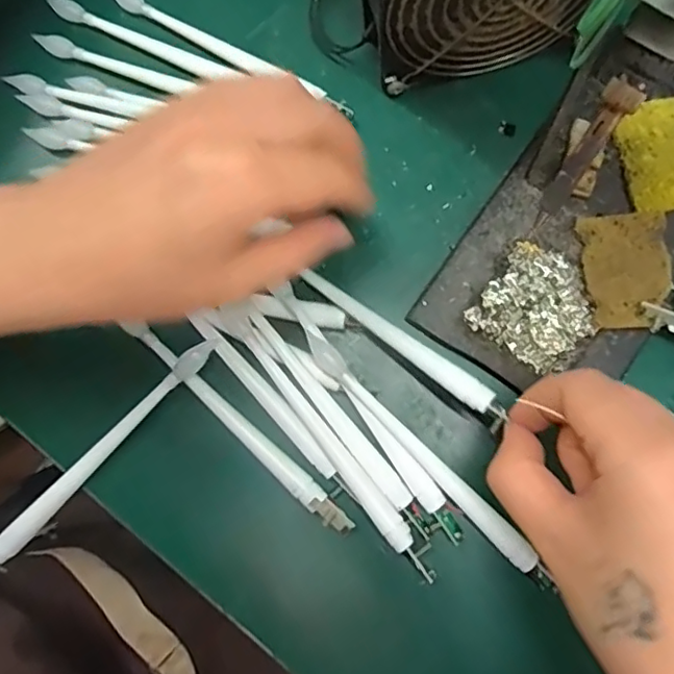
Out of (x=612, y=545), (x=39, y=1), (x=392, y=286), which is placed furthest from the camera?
(x=39, y=1)

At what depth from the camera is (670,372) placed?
0.292 metres

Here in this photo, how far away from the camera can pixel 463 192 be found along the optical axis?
1.037 ft

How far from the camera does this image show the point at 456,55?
0.303 m

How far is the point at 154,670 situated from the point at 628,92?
366 millimetres

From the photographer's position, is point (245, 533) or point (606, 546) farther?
point (245, 533)

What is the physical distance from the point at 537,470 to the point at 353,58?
0.760 feet

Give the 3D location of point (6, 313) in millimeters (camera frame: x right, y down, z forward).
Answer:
(-110, -9, 215)

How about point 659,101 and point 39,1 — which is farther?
point 39,1

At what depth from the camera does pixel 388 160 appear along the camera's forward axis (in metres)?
0.322

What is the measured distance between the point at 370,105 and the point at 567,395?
0.637 ft

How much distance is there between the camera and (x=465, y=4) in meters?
0.265

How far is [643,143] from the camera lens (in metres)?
0.292

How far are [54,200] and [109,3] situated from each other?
206 mm

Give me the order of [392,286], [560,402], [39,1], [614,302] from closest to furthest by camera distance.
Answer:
[560,402] → [614,302] → [392,286] → [39,1]

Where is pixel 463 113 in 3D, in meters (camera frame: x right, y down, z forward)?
(0.069, -0.122, 0.324)

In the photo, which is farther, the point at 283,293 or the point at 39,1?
the point at 39,1

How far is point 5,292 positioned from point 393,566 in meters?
0.215

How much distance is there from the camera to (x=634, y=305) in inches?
10.96

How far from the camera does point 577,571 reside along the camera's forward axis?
0.660ft

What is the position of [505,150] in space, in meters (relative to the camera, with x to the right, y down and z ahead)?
(0.090, -0.099, 0.316)

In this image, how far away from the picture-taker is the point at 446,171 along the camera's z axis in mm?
319

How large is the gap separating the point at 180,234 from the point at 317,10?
0.208 m
